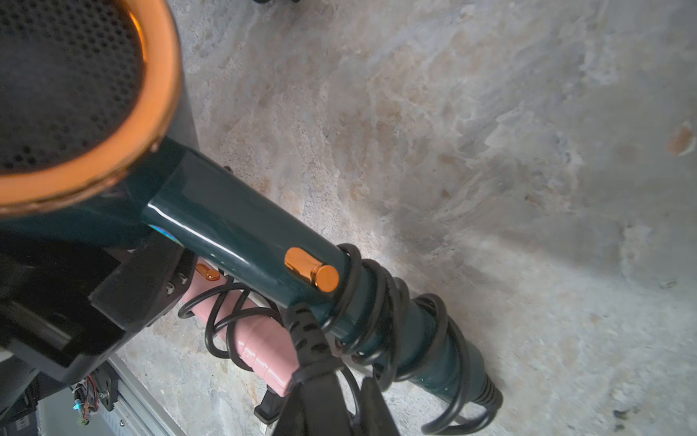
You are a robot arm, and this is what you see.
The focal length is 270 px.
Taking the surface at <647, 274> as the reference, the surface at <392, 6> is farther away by 4 cm.
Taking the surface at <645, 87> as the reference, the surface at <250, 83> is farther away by 9 cm.
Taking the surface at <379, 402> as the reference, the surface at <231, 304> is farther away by 11 cm.
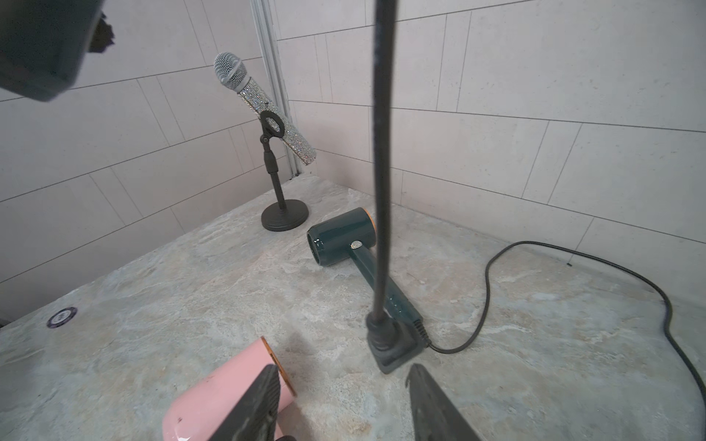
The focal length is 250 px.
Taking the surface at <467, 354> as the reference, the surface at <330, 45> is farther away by 25 cm.
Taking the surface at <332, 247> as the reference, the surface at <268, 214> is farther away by 18 cm.
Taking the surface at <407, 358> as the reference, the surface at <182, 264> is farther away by 24 cm.
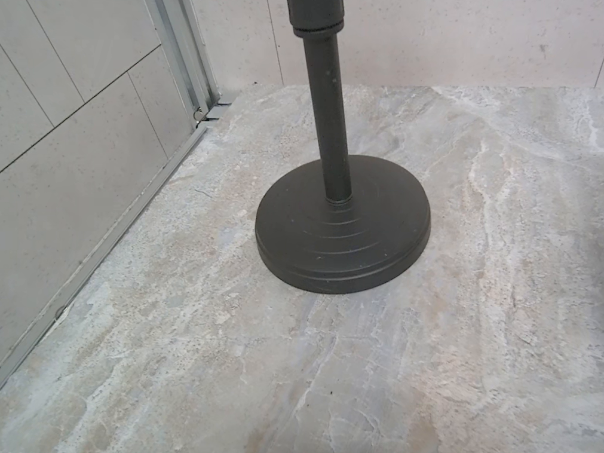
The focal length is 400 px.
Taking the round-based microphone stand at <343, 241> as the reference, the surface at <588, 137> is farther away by 4 cm.
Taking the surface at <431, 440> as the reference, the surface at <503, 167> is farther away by 11 cm.
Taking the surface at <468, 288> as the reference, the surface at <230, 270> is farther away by 5 cm.
